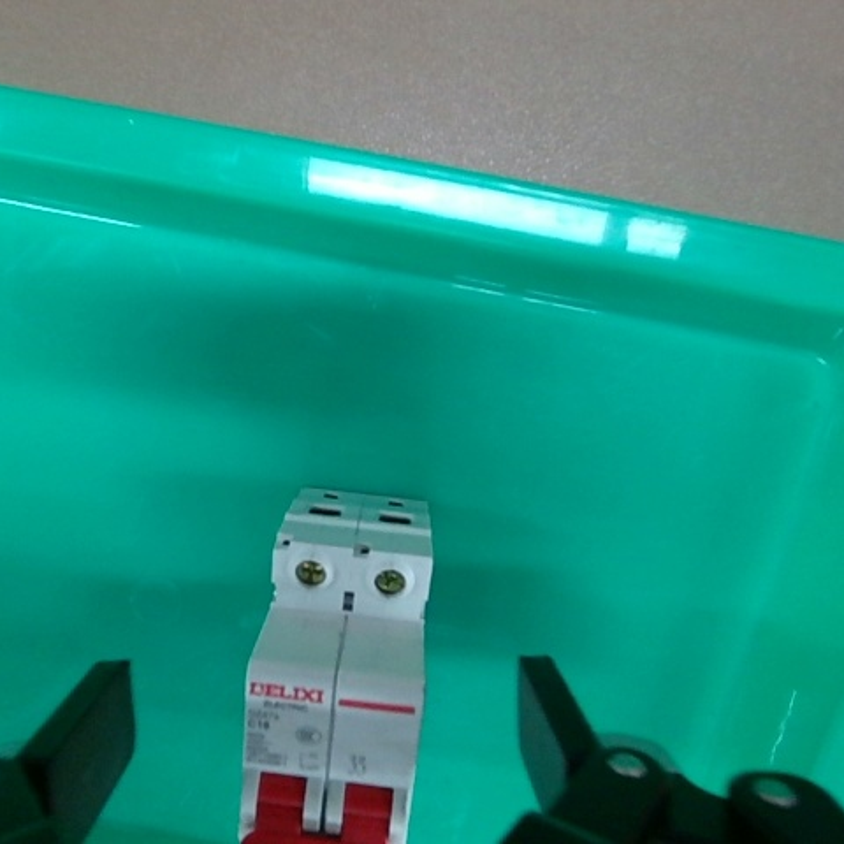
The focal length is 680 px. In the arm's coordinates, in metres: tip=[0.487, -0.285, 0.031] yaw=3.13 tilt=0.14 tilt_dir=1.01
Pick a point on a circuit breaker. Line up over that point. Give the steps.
Circuit breaker: pixel (340, 669)
Spot straight below the gripper: (325, 672)
Offset right in the image ≈ 0.007 m
Offset up in the image ≈ 0.018 m
Image right, in the arm's axes = (cos(yaw), sin(yaw)) = (cos(3.13), sin(3.13)) = (-1.000, 0.012)
Image up, in the arm's axes = (-sin(yaw), cos(yaw)) = (-0.012, -1.000)
Move = offset right * image right + offset up * image up = 0.007 * (-1.000, 0.012) + 0.018 * (-0.012, -1.000) = (-0.007, -0.018) m
Goal = tip + move = (0.487, -0.285) + (-0.007, -0.018) = (0.480, -0.303) m
Length of the move = sqrt((-0.007)^2 + (-0.018)^2) = 0.019 m
Lined up already (within 0.02 m)? 0.019 < 0.02, so yes
